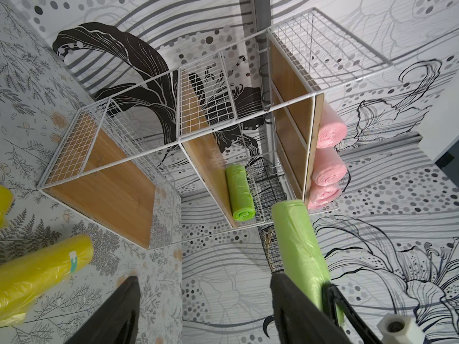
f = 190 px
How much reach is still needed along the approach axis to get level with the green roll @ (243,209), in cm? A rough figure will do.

28cm

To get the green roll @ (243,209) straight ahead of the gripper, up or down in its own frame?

down

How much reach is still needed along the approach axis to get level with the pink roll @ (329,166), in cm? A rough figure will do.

22cm

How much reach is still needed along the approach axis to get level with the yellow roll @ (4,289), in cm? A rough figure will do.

7cm

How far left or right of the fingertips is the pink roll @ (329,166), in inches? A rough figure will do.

right 8in

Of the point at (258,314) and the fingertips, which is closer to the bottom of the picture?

the point at (258,314)

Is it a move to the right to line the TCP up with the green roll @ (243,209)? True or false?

true

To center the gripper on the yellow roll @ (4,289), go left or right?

left

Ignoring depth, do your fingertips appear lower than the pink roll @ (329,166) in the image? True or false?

true

